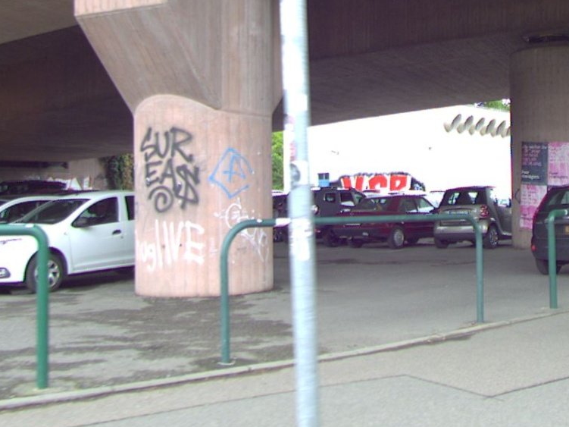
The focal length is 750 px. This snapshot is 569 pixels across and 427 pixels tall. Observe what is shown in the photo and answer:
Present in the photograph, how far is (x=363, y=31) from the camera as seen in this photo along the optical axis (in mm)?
19552

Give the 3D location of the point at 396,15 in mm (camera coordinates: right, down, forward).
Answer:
(2893, -4916, 19068)

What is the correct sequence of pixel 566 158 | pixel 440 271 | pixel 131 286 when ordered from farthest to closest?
1. pixel 566 158
2. pixel 440 271
3. pixel 131 286

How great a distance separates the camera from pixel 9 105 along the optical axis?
28.6 meters

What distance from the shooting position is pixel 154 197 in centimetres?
1029

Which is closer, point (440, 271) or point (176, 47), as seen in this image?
point (176, 47)

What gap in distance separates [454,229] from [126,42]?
37.4 feet

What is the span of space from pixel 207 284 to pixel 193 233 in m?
0.68

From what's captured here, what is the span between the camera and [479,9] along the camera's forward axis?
1808 centimetres

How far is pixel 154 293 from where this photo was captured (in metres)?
10.3

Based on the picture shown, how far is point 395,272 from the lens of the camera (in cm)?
1270

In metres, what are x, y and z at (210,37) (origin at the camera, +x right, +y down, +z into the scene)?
(-0.97, -2.23, 9.83)

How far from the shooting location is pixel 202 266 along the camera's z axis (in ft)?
33.2

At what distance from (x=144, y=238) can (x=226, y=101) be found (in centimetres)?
214

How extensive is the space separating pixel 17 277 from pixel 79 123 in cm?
1967

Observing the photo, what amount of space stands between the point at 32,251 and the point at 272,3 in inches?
200

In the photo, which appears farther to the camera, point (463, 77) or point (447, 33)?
point (463, 77)

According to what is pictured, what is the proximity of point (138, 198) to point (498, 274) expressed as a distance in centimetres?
568

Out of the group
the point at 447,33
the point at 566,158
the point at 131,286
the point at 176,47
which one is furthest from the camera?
the point at 447,33

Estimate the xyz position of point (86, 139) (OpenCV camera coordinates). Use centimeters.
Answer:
(-923, -338, 3537)

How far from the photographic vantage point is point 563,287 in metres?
9.78

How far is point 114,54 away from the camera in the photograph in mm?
9974
